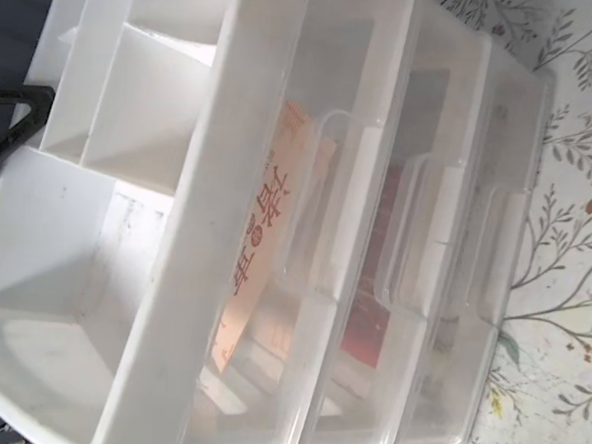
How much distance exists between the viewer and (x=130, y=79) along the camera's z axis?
0.900ft

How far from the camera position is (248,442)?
0.223 metres

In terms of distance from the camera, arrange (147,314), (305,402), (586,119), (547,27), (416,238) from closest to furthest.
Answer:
1. (147,314)
2. (305,402)
3. (416,238)
4. (586,119)
5. (547,27)

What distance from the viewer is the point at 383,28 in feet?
0.768

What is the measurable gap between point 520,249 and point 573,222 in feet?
0.118

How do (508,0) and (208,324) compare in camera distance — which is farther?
(508,0)

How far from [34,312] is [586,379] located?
0.324 meters

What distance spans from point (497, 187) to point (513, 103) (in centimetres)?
4.7

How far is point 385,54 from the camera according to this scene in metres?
0.235

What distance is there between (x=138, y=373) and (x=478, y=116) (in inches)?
7.82

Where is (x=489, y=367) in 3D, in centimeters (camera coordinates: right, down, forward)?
(12.3, 8.4, 32.1)

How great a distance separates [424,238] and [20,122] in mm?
227

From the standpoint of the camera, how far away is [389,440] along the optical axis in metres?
0.265

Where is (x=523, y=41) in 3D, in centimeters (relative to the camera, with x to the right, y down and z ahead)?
(16.3, -12.1, 34.8)

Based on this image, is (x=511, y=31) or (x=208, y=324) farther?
(x=511, y=31)

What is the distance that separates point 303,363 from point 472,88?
0.159m

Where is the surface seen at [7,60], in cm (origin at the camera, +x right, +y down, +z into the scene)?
(-41.5, -22.3, 77.8)

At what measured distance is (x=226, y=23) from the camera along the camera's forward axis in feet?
0.615

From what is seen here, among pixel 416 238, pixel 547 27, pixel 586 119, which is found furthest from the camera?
pixel 547 27

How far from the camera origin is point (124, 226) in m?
0.343

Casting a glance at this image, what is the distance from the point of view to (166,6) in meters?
0.263

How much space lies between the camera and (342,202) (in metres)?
0.241

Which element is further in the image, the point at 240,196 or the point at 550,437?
the point at 550,437
